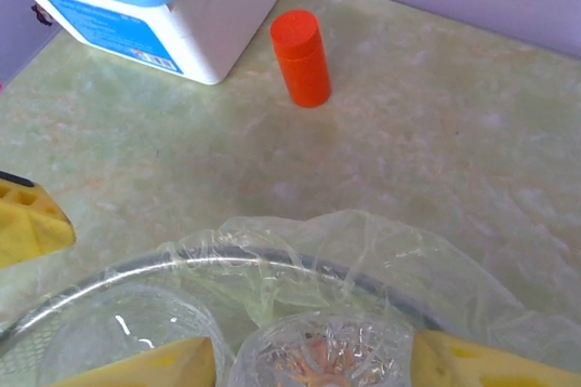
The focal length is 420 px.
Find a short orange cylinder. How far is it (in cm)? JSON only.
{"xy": [295, 34], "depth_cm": 42.8}
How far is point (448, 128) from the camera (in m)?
0.476
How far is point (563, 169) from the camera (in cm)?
43.3
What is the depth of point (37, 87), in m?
0.622
